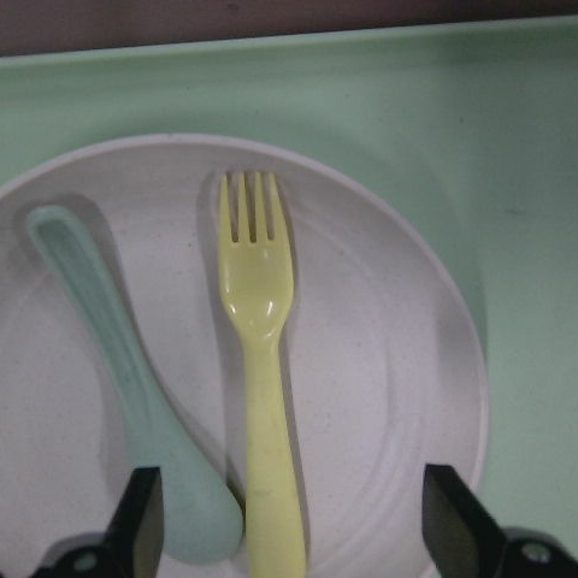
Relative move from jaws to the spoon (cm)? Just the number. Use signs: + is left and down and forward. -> (3.0, 3.3, 5.1)
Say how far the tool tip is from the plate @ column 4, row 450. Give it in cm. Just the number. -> 11.2
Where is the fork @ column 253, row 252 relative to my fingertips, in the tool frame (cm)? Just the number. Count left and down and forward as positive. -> (1.1, -6.8, 3.5)
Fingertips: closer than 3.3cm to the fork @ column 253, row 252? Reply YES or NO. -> NO.
